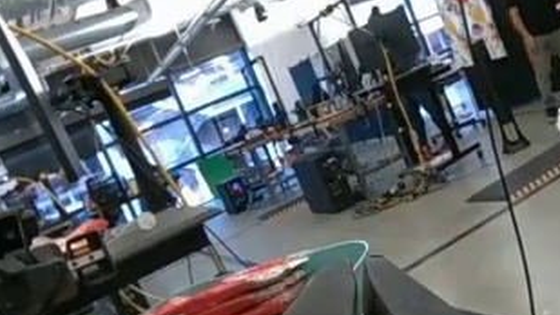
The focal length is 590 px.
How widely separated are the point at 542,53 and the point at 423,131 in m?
1.094

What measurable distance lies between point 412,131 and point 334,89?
0.848 m

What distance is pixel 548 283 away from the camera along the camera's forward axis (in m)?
2.335

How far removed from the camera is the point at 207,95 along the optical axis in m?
5.559

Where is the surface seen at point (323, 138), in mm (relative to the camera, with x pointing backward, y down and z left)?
(-5132, -162, -385)

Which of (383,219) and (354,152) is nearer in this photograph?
(383,219)

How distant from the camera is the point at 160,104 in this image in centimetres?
555.6

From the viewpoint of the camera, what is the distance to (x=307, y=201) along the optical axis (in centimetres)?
505.8

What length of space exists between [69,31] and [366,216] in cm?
285.8

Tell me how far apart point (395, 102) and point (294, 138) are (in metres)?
1.104

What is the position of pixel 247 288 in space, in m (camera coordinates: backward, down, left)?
(-0.552, 0.124, 0.030)

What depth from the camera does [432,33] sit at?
512.8cm

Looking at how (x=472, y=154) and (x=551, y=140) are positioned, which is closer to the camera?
(x=551, y=140)

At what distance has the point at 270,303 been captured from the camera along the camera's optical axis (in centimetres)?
53.6

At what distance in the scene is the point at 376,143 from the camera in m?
5.006

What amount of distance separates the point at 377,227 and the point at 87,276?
3.534 meters

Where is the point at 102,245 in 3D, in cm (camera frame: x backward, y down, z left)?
(-65.8, 9.8, 19.7)

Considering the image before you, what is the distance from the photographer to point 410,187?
14.682 ft

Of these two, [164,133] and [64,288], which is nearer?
[64,288]

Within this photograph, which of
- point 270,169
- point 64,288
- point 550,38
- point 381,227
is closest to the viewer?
point 64,288

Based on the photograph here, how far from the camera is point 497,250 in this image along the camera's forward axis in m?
2.869

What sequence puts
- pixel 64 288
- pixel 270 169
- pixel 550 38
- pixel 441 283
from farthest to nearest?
pixel 270 169
pixel 550 38
pixel 441 283
pixel 64 288

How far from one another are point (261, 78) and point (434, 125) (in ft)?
5.465
